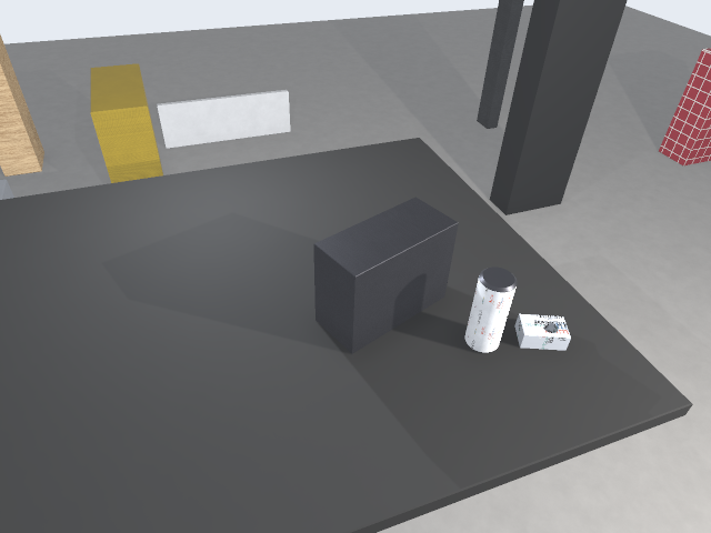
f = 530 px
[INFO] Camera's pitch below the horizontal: 40°
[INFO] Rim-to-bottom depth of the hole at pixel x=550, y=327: 1.7 centimetres
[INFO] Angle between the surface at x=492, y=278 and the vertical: 89°
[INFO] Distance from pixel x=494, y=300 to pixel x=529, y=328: 11.8 centimetres
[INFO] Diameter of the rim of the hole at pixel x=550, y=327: 2.3 centimetres
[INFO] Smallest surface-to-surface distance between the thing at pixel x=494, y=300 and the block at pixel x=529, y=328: 3.2 centimetres
